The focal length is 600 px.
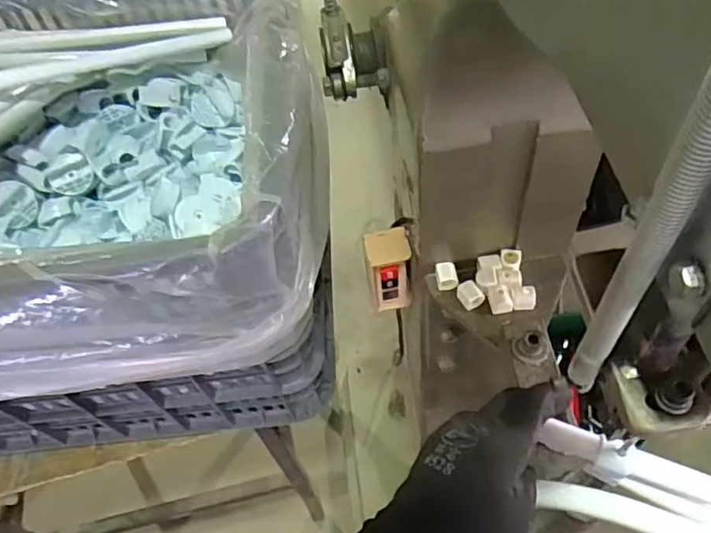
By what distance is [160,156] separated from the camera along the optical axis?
2.380 feet

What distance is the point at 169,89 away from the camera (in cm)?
72.5

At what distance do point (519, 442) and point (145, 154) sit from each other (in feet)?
1.866

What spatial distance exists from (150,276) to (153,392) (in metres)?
0.284

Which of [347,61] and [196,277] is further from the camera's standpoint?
[347,61]

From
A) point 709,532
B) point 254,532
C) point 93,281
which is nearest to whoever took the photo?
point 709,532

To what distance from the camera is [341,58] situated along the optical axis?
620 millimetres

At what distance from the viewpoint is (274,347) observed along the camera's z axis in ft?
1.962

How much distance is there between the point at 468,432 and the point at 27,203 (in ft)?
1.854

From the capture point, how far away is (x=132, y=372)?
1.897 ft

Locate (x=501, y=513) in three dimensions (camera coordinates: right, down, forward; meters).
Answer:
(0.080, 0.136, 0.325)

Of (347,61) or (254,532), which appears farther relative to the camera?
(254,532)

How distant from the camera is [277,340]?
0.581m

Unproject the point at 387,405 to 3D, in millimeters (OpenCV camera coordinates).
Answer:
(76, 326, 1399)

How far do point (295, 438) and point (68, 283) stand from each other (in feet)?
3.558

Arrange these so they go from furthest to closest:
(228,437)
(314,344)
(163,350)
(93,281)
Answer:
(228,437) → (314,344) → (163,350) → (93,281)

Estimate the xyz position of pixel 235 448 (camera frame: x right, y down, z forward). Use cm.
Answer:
(-30.5, 46.6, 155.4)

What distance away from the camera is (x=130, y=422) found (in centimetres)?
76.9

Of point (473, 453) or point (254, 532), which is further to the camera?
point (254, 532)

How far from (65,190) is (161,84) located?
0.166 metres

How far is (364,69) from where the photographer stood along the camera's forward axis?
2.117ft

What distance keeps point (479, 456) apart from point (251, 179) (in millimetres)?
274

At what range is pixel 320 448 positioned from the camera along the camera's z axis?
1468 mm
